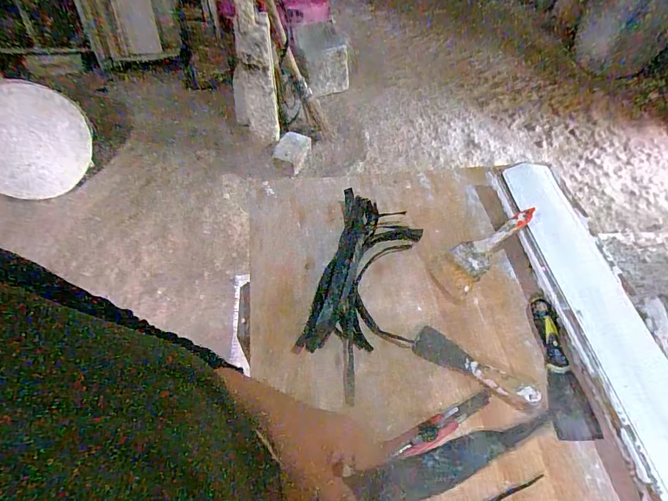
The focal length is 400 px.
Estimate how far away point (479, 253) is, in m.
0.62
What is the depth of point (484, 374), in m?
0.54
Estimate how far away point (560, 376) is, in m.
0.54
